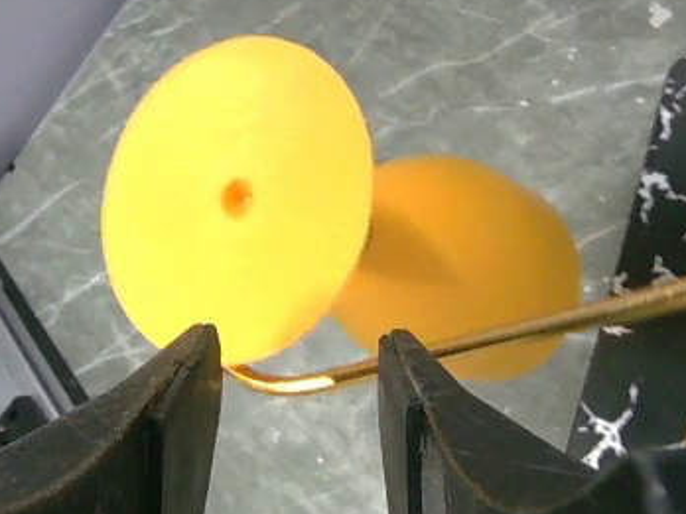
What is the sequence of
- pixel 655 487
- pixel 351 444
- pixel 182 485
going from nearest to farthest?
1. pixel 655 487
2. pixel 182 485
3. pixel 351 444

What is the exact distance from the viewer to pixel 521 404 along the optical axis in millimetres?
419

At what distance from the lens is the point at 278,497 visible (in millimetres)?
483

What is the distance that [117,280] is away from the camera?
19.0cm

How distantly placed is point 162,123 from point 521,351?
0.147 m

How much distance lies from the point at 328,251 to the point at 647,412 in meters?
0.272

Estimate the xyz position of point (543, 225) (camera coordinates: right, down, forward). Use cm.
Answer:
(6.8, -1.1, 26.5)

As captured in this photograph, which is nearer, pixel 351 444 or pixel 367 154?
pixel 367 154

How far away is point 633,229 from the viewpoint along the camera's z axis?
0.384m

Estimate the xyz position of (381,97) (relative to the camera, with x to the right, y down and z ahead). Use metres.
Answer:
(0.024, -0.098, 0.477)

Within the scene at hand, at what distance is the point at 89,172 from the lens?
0.587 metres

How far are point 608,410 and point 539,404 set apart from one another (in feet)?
0.140

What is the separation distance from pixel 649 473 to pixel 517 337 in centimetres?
11.0

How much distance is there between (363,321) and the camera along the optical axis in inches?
9.33

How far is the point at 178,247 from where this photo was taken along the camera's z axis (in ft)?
0.597

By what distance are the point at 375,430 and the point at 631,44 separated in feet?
0.845

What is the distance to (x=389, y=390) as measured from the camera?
124mm

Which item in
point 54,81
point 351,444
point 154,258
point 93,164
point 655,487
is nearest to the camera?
point 655,487

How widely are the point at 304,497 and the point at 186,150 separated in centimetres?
34.0

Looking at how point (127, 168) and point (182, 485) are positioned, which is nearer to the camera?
point (182, 485)

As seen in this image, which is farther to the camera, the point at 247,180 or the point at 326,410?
the point at 326,410

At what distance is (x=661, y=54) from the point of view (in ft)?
1.326

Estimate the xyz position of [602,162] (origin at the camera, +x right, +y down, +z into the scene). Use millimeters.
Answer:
(138, -50, 413)
